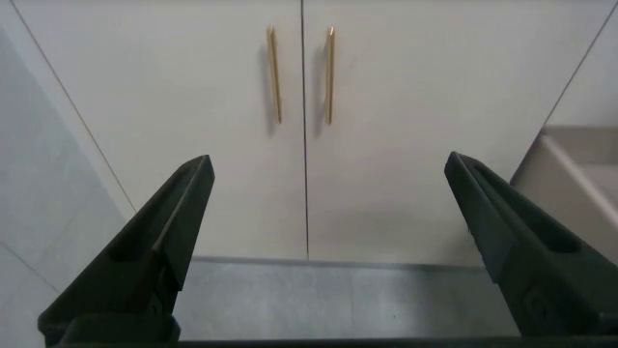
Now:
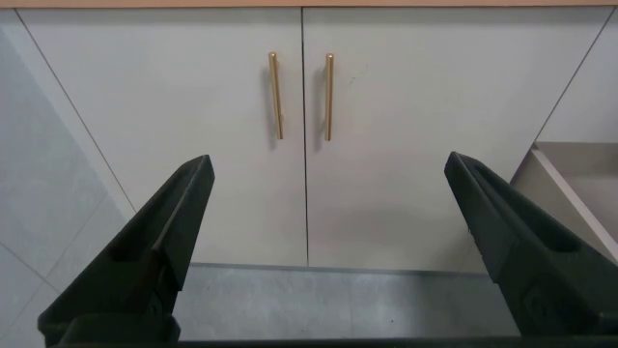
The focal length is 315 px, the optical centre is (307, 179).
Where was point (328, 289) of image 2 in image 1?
[329, 284]
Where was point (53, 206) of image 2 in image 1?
[43, 194]
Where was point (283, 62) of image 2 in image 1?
[281, 37]
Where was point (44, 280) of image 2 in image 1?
[32, 270]
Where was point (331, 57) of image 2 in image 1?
[332, 34]
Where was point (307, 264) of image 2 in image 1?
[307, 257]
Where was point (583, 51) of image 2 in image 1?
[598, 27]
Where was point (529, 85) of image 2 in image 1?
[539, 65]
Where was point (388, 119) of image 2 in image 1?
[391, 102]
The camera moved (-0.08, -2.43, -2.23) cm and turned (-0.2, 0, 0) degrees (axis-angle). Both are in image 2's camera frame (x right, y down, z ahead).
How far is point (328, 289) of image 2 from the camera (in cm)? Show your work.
In image 1: (329, 284)
Lens distortion: small
With the camera's turn undone = (329, 284) rotated by (0.2, 0, 0) degrees = (329, 283)
Disparity in y = 283 − 289 = -6 px, too small to triangulate
Depth by eye ≈ 91.0 cm
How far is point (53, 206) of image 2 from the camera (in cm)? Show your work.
In image 1: (43, 194)
Lens distortion: small
With the camera's turn undone = (43, 194) rotated by (0.2, 0, 0) degrees = (43, 193)
Disparity in y = 193 − 206 = -13 px
Pixels from centre = 193 − 179 = 14 px
Depth = (focal length × move down − pixels from centre × move ahead) ÷ disparity = (315 × (-2.43) − 14 × (-2.23)) ÷ (-13) = (-765.45 − (-31.22)) ÷ (-13) = -734.23 ÷ (-13) = 56.5 cm
